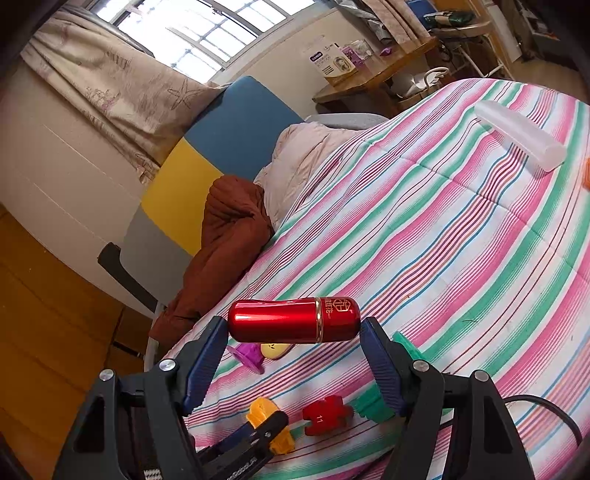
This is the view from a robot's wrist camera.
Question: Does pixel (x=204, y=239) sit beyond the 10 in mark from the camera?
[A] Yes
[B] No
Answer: A

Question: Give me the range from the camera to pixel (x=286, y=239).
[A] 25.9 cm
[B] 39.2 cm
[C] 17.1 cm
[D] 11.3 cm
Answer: B

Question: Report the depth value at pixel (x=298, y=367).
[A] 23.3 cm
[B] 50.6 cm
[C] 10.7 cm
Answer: A

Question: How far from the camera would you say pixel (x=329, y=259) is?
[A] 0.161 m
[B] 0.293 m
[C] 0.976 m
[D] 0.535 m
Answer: B

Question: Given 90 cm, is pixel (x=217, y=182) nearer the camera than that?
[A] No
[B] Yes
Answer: B

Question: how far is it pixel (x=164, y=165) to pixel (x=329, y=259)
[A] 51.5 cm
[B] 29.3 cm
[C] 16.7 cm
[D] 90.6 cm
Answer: D

